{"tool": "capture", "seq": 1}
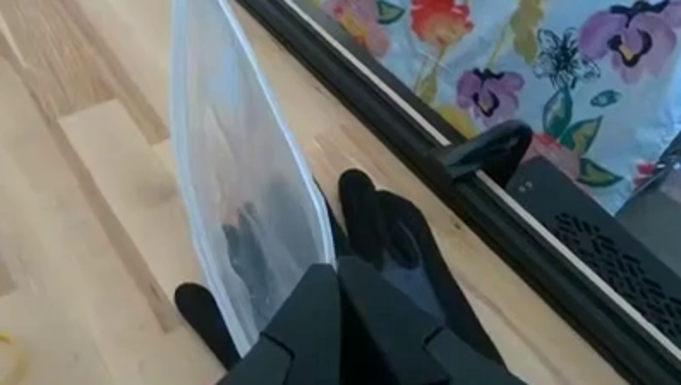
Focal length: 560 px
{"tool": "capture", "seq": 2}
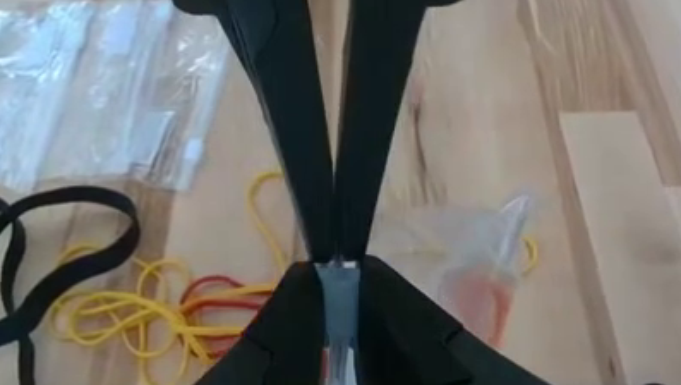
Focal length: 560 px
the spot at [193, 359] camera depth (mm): 259
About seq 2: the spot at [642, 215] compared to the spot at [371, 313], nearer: spot at [371, 313]
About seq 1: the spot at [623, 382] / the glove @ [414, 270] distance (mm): 129
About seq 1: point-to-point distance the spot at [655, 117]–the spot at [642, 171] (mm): 110
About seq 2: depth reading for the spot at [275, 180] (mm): 317
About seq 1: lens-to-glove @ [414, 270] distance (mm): 312
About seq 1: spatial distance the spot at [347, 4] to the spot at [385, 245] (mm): 1299
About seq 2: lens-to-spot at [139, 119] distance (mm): 342
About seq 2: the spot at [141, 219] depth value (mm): 304
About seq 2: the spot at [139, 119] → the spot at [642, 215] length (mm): 290
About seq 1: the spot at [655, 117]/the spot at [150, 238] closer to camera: spot at [150, 238]
